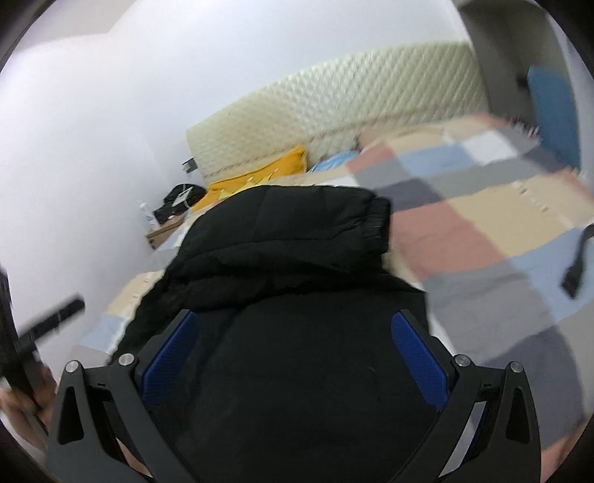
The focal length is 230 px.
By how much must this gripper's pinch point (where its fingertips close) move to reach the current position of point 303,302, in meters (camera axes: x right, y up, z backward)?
(0.012, -0.047, -0.195)

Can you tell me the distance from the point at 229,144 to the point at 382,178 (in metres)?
0.920

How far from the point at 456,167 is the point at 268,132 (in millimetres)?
924

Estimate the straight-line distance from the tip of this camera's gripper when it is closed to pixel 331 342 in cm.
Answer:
15.0

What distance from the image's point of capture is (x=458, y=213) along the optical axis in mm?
401

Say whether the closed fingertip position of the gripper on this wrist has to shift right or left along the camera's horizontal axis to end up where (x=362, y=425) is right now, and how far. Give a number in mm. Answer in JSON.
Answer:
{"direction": "right", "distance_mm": 59}

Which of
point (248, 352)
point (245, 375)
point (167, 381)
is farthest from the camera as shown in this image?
point (248, 352)

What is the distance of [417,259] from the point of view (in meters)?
0.353

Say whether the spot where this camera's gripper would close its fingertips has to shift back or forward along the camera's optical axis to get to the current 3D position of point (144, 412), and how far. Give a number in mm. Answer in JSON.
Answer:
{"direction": "back", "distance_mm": 89}

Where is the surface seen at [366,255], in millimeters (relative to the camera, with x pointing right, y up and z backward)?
(94, -14, -288)

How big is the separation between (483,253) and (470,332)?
0.164 metres

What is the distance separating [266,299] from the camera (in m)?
0.354

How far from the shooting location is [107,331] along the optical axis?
0.531m

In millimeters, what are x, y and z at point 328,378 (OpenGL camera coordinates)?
(36, -139, -208)

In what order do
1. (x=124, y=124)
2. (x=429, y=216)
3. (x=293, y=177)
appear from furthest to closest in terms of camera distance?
1. (x=124, y=124)
2. (x=293, y=177)
3. (x=429, y=216)

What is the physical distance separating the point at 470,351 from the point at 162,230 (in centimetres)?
154.6

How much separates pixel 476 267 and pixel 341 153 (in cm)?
85.2

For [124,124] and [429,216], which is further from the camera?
[124,124]

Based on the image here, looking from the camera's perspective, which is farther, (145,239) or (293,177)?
(145,239)

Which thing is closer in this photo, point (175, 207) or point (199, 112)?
point (199, 112)

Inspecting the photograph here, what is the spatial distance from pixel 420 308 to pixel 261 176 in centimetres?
93.8

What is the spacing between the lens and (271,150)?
3.804ft

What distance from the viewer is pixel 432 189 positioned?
20.23 inches

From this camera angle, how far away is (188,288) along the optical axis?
15.55 inches

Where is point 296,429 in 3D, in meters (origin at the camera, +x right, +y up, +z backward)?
(0.002, -0.174, -0.163)

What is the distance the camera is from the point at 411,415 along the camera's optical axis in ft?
0.459

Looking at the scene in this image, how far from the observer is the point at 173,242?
96.0 centimetres
